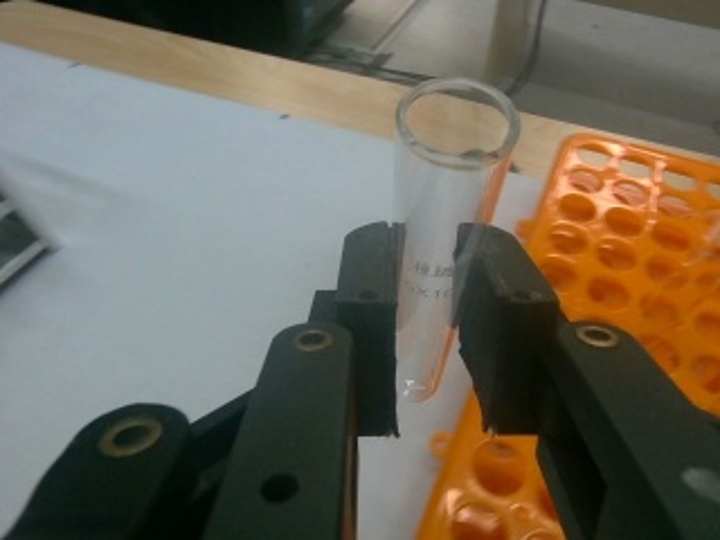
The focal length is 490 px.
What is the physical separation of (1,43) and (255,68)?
0.732 ft

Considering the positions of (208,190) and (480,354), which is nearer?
(480,354)

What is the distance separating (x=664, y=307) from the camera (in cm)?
19.7

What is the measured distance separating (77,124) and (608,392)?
41.2 centimetres

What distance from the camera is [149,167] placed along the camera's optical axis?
1.110 ft

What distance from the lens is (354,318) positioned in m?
0.080

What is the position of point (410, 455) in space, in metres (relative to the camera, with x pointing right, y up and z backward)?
(0.022, -0.081, -0.213)

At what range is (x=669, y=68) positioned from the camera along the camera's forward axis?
164.2 cm

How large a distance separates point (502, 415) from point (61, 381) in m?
0.235

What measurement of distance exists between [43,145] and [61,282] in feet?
0.443

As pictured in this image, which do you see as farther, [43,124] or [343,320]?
[43,124]

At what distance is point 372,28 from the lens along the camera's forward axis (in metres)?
1.888

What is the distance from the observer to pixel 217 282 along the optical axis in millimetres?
277

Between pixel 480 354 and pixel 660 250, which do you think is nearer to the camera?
pixel 480 354

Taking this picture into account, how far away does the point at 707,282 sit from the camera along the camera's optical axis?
20.3 cm

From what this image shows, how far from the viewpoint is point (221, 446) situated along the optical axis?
0.068 meters

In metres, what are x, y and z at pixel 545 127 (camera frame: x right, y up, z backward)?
(0.150, 0.115, -0.385)
